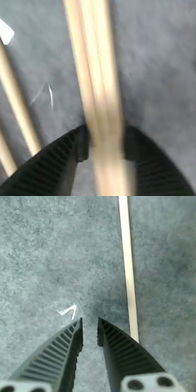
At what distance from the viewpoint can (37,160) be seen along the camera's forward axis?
0.102 meters

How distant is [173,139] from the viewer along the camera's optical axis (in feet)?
0.449

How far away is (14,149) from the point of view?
149 millimetres

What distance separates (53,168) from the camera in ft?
0.323

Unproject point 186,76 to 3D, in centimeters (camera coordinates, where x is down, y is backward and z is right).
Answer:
(-1.2, -12.0, 4.7)

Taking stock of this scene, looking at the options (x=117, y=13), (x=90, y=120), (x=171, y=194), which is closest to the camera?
(x=171, y=194)

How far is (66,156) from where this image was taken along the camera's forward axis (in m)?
0.106

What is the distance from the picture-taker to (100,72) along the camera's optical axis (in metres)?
0.122

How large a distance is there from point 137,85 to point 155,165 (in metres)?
0.044

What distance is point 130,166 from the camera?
0.149 meters

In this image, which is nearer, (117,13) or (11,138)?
(117,13)

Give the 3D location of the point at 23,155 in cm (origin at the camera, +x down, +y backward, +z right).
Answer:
(3.7, -15.1, -4.9)

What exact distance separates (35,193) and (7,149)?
0.071m

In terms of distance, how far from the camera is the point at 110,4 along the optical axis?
108mm

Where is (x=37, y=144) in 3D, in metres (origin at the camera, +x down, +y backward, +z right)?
(0.029, -0.144, -0.037)

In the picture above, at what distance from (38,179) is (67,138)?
0.029 m

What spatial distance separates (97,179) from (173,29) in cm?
10.5

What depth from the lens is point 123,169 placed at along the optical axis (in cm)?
14.8

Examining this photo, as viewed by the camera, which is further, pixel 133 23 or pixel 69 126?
pixel 69 126

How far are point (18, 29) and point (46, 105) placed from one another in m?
0.044

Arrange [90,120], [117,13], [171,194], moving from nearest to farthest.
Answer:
[171,194]
[117,13]
[90,120]

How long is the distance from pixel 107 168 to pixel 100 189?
1.8 centimetres

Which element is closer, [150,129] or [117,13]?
[117,13]
